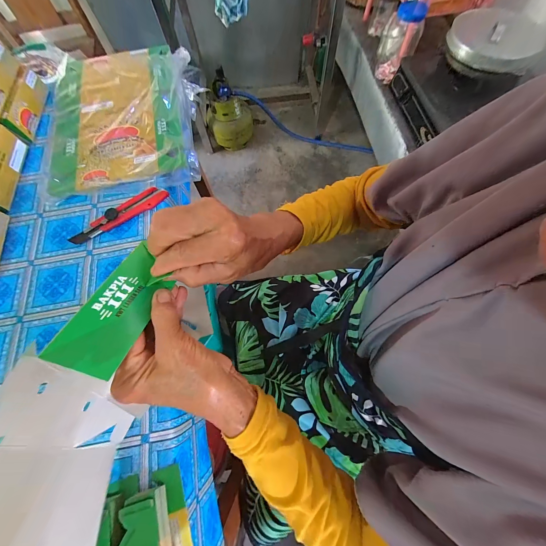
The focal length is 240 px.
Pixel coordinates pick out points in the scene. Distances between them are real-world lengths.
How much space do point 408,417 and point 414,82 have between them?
101.2 cm

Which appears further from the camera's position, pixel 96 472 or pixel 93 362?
pixel 96 472

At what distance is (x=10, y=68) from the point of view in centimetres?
46.1

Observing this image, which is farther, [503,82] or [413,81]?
[413,81]

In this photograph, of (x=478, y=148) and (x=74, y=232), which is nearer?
(x=478, y=148)

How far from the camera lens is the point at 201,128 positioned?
1.352 metres

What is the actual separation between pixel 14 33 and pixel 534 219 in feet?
6.506

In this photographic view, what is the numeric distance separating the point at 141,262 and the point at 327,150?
54.40 inches

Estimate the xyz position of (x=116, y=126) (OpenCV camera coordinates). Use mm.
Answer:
(-314, -294, 479)

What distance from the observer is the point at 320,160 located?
4.478 feet

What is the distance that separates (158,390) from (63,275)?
0.335 meters

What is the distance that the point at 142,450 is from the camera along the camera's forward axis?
0.299 meters

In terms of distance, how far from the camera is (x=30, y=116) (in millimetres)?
484

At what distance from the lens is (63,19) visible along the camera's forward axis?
1.106 m

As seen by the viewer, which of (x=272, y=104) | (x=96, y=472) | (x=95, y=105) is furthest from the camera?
(x=272, y=104)

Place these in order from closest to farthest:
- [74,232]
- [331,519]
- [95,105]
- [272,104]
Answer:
[331,519] < [74,232] < [95,105] < [272,104]

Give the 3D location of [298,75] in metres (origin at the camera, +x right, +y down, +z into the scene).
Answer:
(0.206, -1.609, 1.940)

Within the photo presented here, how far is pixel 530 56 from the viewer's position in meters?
0.627

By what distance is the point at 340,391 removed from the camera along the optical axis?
46.5 cm

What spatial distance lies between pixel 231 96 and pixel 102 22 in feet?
2.595

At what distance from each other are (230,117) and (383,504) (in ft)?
4.778

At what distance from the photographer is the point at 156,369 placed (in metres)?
0.185

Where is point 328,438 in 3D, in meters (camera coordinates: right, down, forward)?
(0.107, 0.318, 0.458)
